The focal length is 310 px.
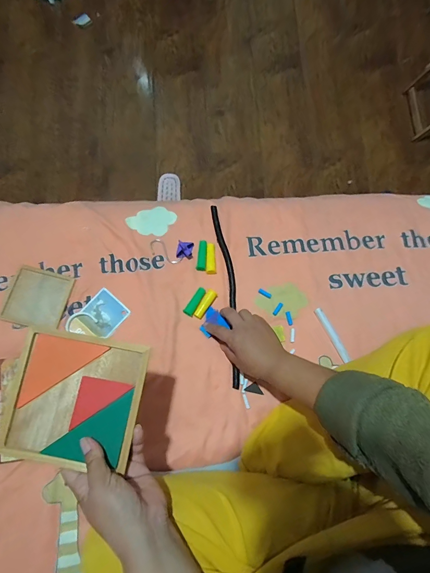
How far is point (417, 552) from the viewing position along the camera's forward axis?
0.354 metres

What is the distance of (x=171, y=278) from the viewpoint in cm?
58.1

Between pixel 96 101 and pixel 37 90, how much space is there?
247 mm

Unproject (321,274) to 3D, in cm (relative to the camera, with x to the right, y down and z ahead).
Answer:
(20.6, -2.1, 60.4)

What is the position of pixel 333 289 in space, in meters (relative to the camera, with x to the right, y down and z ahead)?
(0.228, 0.010, 0.597)

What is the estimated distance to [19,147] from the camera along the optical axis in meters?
1.208

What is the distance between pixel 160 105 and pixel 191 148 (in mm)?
254

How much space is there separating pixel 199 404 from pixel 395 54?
174.8 centimetres

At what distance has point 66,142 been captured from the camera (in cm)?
123.6

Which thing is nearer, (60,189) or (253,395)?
(253,395)

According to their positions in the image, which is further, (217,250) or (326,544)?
(217,250)

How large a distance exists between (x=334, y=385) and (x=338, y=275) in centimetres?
28.3

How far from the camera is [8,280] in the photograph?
1.825ft

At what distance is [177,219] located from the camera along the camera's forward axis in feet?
2.041

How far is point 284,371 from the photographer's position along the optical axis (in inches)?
17.50

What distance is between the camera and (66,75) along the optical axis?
51.91 inches

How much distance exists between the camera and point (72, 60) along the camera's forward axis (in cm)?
133.7

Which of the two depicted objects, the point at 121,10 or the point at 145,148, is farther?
the point at 121,10

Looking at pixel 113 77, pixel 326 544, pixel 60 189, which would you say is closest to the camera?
pixel 326 544

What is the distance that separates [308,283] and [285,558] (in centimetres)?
43.0

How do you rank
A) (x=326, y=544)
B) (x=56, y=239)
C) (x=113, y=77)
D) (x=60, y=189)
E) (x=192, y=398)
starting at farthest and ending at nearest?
(x=113, y=77)
(x=60, y=189)
(x=56, y=239)
(x=192, y=398)
(x=326, y=544)

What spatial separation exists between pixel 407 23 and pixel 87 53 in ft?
4.583

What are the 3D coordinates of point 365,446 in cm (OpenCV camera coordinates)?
(16.6, 17.8, 32.6)
